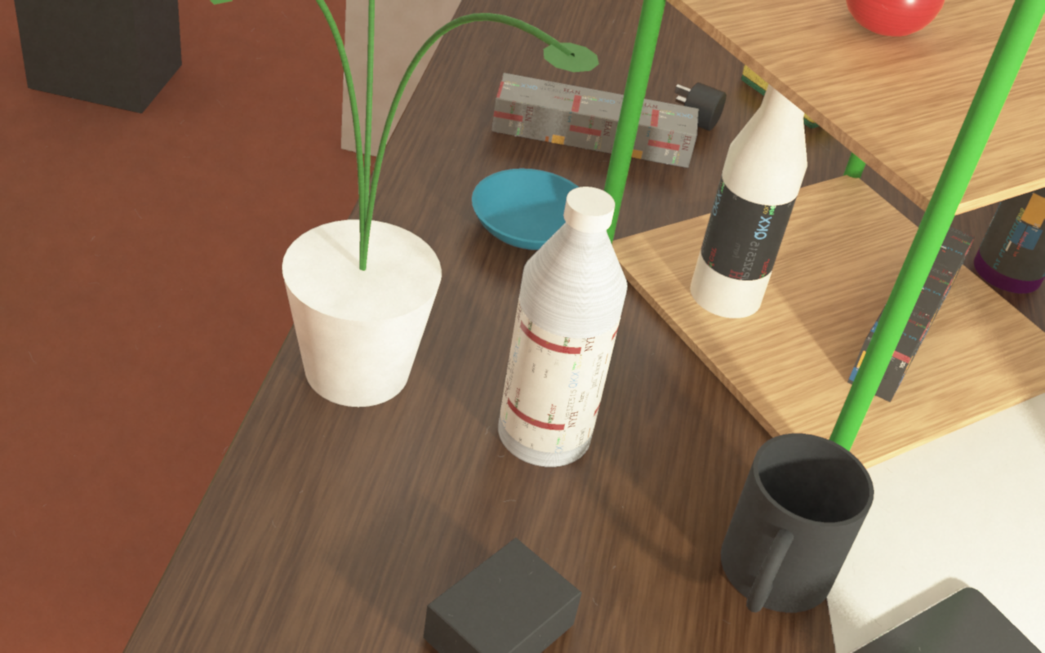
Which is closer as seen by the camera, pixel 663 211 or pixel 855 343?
pixel 855 343

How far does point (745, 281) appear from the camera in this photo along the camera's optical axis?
99.9cm

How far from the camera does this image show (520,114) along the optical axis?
118.3 cm

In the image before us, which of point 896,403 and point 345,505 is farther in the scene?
point 896,403

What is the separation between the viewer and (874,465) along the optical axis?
0.932m

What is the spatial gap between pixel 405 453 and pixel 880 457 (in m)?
0.349

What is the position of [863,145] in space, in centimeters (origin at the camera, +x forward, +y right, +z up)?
(78.2, 21.2, 11.2)

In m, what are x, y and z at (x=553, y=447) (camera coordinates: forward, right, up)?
(0.879, 0.022, -0.085)

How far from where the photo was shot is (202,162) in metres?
2.259

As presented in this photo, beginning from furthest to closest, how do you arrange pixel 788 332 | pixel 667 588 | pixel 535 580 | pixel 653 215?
pixel 653 215
pixel 788 332
pixel 667 588
pixel 535 580

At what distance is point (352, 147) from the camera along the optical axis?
233.1 cm

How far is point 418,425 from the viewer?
2.973 feet

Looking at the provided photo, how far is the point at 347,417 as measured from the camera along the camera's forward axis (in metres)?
0.903

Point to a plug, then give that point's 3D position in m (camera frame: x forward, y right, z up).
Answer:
(704, 102), at (1.226, 0.177, 0.218)

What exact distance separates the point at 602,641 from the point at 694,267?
385 mm

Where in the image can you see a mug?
[790, 539]

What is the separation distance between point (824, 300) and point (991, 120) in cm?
37.8

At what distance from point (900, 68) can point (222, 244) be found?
4.759 ft

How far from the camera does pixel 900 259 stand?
111.4 centimetres
